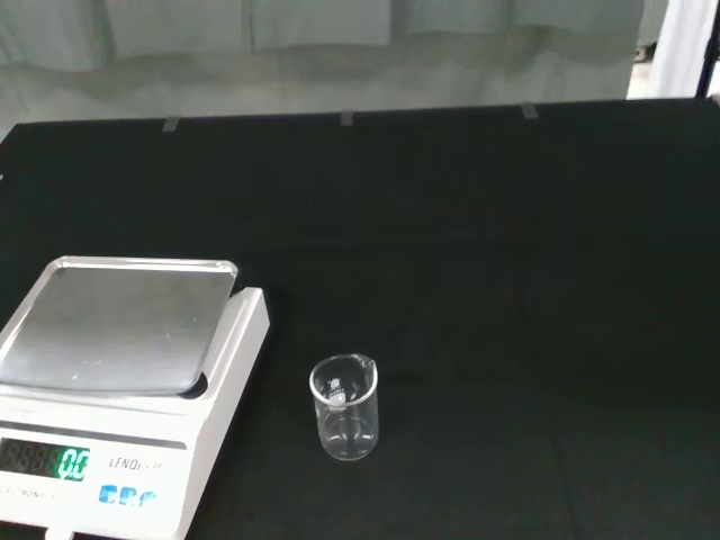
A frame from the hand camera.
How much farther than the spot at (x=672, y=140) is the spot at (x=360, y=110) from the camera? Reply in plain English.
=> Taking the spot at (x=672, y=140) as the reference, the spot at (x=360, y=110) is farther away by 16.4 centimetres.
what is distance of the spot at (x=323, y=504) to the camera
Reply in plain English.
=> Relative to the camera, the spot at (x=323, y=504) sits at a depth of 53.8 centimetres.
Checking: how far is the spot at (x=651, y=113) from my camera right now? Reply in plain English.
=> The image puts the spot at (x=651, y=113) at a depth of 98.3 centimetres.
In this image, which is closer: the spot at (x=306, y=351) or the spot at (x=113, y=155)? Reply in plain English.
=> Between the spot at (x=306, y=351) and the spot at (x=113, y=155), the one closer to the camera is the spot at (x=306, y=351).
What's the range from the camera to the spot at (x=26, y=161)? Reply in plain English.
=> The distance between the camera and the spot at (x=26, y=161) comes out to 95.7 centimetres.
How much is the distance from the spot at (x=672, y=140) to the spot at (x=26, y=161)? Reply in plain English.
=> The straight-line distance between the spot at (x=672, y=140) and the spot at (x=26, y=161) is 87.7 centimetres.
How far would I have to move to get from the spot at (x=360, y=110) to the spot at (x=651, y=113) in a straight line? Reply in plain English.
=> The spot at (x=360, y=110) and the spot at (x=651, y=113) are 42.7 centimetres apart.
